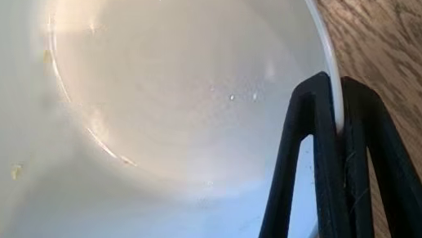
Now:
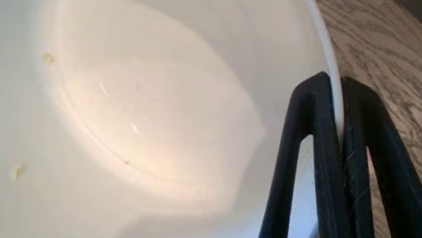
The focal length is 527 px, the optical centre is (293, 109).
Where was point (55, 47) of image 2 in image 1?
moved
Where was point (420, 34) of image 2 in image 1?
out of view
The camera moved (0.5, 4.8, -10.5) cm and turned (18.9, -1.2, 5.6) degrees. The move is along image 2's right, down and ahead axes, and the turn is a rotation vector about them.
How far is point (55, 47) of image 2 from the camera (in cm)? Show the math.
Match in image 1: it moved, so can't triangulate
Depth by eye ≈ 17.8 cm
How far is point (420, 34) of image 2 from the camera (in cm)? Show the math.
Match in image 1: out of view, so can't triangulate
Depth by eye ≈ 72.2 cm
